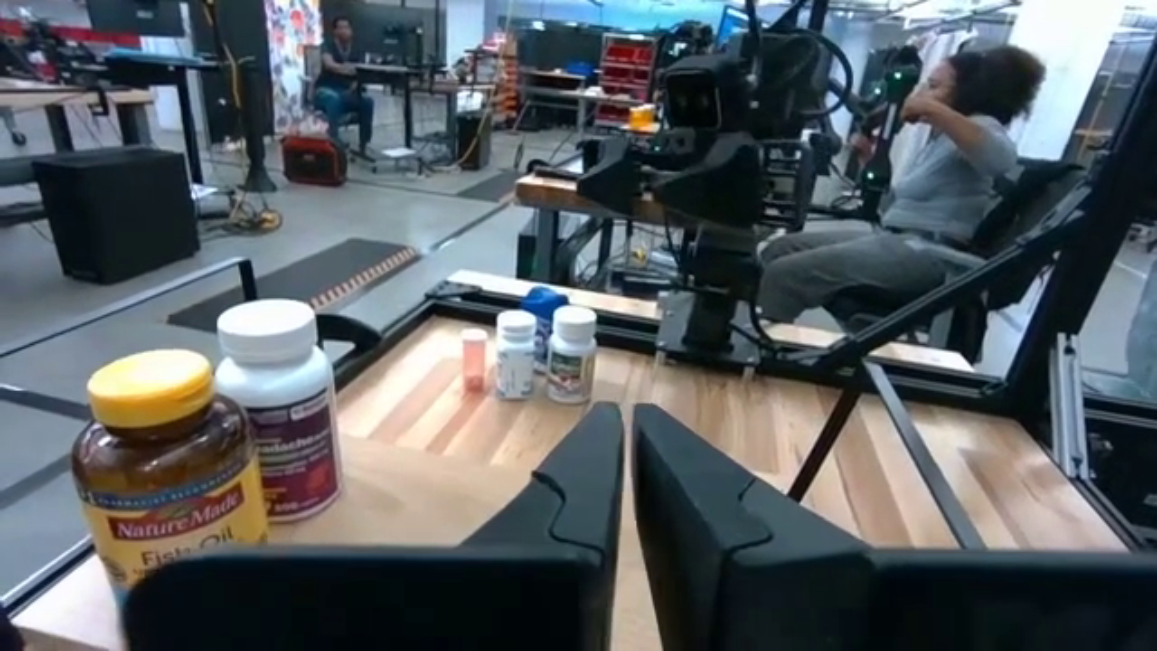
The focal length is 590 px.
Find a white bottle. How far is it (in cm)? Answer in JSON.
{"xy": [275, 371], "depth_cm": 33.1}
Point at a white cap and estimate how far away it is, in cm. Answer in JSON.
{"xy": [266, 328], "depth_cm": 32.5}
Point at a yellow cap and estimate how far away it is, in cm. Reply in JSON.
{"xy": [150, 387], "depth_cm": 25.5}
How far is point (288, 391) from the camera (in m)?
0.333
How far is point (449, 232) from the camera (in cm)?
387.3
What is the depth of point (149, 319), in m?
2.492
